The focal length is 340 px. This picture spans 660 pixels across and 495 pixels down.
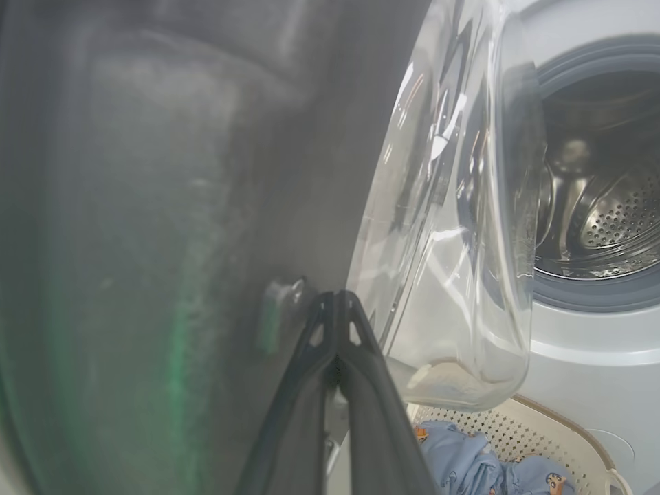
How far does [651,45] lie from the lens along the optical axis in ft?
1.098

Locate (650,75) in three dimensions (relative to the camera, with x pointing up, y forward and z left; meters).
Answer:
(0.187, 0.340, -0.345)

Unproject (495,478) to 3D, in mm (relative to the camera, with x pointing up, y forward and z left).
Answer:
(-328, 444, -234)

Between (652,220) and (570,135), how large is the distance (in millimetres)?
237

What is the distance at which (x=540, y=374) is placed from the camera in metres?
0.505

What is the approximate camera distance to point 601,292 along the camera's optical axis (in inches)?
17.49

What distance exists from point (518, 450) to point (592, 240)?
0.479 meters

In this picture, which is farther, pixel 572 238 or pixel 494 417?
pixel 572 238

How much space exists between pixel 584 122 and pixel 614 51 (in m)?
0.351

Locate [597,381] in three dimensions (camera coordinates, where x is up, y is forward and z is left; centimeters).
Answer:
(-20.1, 46.7, -40.0)

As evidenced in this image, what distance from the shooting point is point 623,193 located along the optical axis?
0.652 metres

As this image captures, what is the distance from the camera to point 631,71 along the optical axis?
34.9cm

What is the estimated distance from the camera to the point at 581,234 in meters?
0.719

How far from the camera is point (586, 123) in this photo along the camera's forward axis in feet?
2.117

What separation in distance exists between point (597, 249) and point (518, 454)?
18.95 inches

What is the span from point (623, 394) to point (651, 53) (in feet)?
1.480

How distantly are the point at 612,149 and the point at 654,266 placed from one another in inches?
13.58

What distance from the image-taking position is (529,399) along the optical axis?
522mm

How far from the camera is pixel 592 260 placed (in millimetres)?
720
